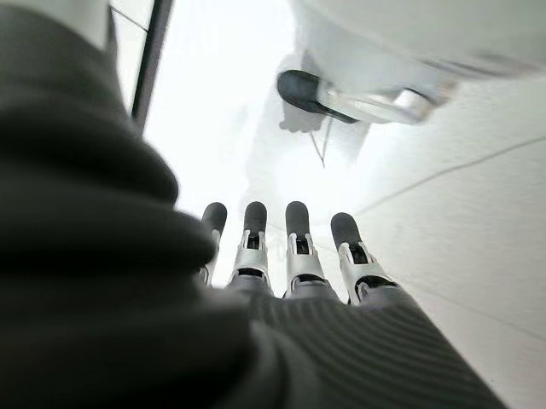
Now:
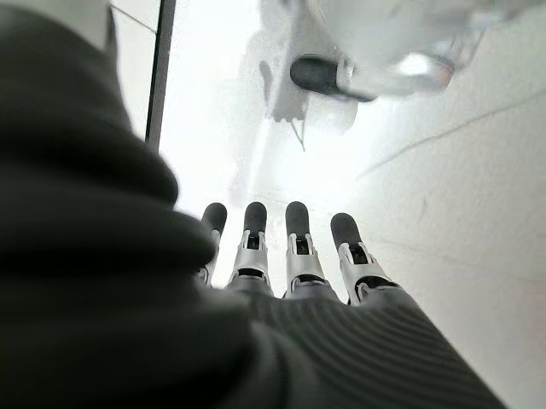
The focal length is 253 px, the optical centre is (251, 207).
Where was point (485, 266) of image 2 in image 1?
[452, 301]
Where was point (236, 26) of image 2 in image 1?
[231, 33]
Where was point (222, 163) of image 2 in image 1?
[203, 166]
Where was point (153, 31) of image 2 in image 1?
[144, 29]
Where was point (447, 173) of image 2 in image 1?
[423, 203]
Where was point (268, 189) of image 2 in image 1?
[246, 198]
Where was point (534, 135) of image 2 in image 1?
[515, 175]
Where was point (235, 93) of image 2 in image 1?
[223, 98]
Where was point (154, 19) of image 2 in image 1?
[146, 17]
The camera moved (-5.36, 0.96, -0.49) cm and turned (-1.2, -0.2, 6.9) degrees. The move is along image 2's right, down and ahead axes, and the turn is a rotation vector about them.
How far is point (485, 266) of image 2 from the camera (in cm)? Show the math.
Same point in image 1: (452, 301)
Lens distortion: small
Without the rotation = (452, 301) rotated by (1.2, 0.2, -6.9) degrees = (462, 271)
Shift in x = 462 - 485 = -23 px
Pixels from centre = 462 - 251 = 211 px
Depth = (focal length × move right - pixels from centre × move ahead) / shift = (253 × (-5.36) - 211 × (-0.49)) / (-23) = (-1356.08 - (-103.39)) / (-23) = -1252.69 / (-23) = 54.5 cm
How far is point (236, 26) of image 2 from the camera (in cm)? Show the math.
Same point in image 1: (231, 33)
Lens distortion: small
Without the rotation = (231, 33) rotated by (1.2, 0.2, -6.9) degrees = (210, 29)
Shift in x = 210 - 236 = -26 px
Pixels from centre = 210 - 251 = -41 px
Depth = (focal length × move right - pixels from centre × move ahead) / shift = (253 × (-5.36) - (-41) × (-0.49)) / (-26) = (-1356.08 - 20.09) / (-26) = -1376.17 / (-26) = 52.9 cm
